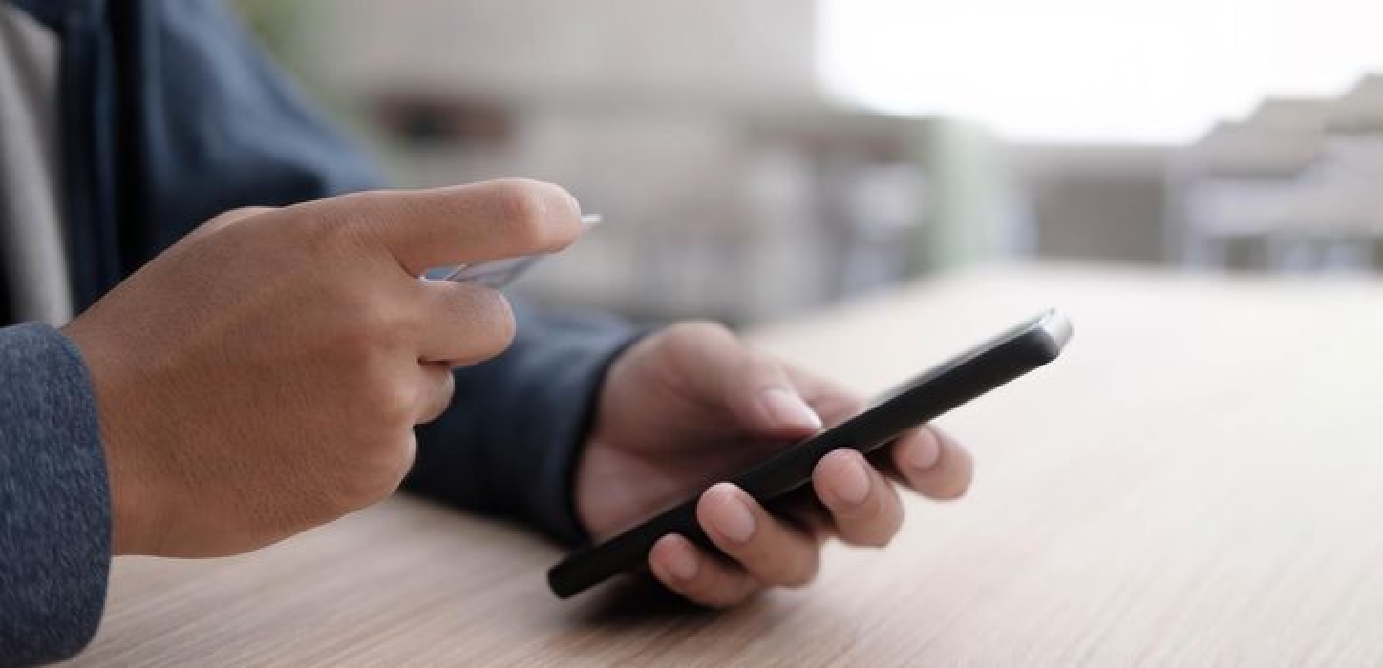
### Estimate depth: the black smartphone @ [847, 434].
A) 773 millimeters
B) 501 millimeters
B)

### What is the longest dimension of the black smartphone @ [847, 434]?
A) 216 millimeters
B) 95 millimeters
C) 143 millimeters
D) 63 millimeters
C)

